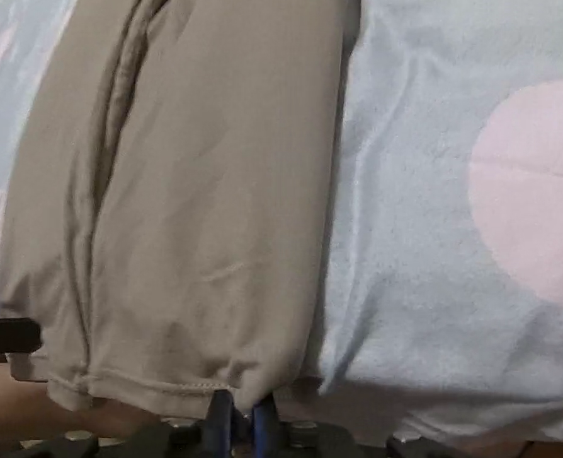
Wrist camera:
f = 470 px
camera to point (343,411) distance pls 15.1 cm.
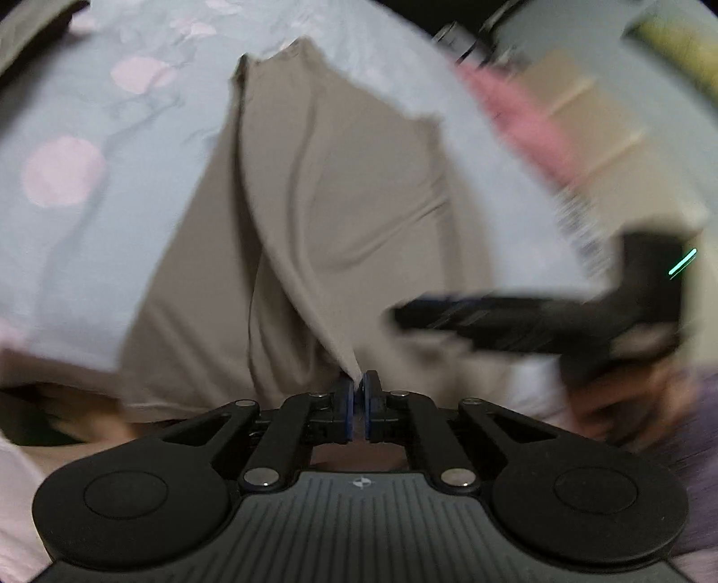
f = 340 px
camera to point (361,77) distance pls 49.4 cm.
